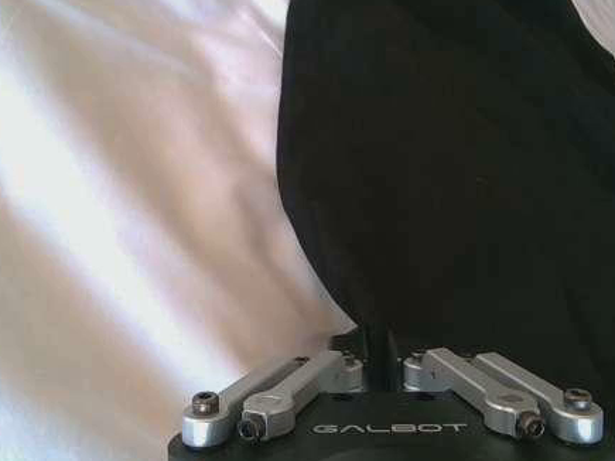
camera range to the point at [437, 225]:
29.8 centimetres
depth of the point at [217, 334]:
17.5 centimetres
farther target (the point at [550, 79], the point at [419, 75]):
the point at [550, 79]
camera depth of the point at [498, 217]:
32.6 centimetres
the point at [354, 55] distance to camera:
33.3 centimetres
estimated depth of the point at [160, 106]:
23.7 centimetres
